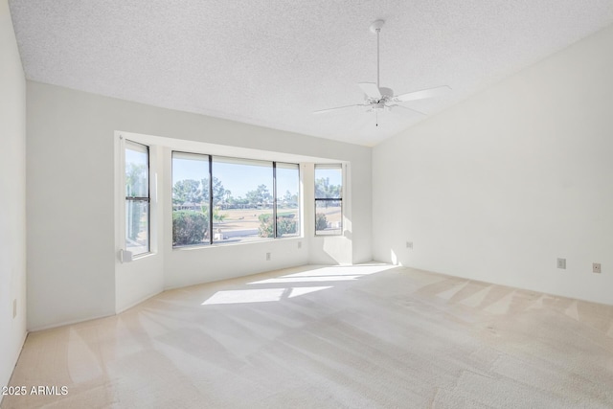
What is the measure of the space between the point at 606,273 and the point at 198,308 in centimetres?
519

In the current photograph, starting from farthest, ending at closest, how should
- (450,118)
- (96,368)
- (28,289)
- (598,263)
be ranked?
(450,118) → (598,263) → (28,289) → (96,368)

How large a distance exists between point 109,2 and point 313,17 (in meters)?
1.65

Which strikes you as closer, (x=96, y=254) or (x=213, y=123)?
(x=96, y=254)

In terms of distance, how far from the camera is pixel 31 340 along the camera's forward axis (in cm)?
276

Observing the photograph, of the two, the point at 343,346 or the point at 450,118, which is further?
the point at 450,118

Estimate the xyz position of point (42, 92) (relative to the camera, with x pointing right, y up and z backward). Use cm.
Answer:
(-275, 117, -299)

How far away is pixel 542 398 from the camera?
76.4 inches

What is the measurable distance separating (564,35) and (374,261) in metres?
4.71

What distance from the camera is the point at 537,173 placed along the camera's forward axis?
418 cm

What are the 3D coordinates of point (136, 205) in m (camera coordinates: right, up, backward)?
(-2.38, -0.01, -4.02)

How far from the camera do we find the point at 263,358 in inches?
97.0

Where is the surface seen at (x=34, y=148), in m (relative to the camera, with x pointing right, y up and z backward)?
(-2.80, 0.57, -2.95)

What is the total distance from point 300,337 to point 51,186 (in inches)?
120

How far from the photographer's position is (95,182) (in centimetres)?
329

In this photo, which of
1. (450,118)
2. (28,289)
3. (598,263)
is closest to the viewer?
(28,289)

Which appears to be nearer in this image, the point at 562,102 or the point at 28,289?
the point at 28,289

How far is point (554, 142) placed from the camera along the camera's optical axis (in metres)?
4.02

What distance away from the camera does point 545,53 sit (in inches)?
156

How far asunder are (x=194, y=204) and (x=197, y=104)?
174 cm

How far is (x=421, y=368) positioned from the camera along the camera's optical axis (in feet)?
7.57

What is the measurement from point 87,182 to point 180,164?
1.59 meters

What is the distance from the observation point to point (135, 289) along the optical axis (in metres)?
3.81
